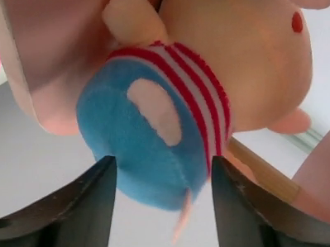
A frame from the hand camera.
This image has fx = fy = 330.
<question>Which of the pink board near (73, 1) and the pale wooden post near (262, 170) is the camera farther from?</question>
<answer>The pale wooden post is further.</answer>
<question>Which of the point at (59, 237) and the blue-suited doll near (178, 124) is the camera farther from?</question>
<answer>The blue-suited doll near (178, 124) is further.</answer>
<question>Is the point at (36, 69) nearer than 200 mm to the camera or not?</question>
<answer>Yes.</answer>
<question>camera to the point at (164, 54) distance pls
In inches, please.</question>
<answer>Somewhere near 5.8 in.</answer>
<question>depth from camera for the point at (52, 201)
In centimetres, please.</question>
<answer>I'd say 9.2 cm.</answer>
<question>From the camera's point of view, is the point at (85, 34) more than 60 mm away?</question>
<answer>Yes.</answer>
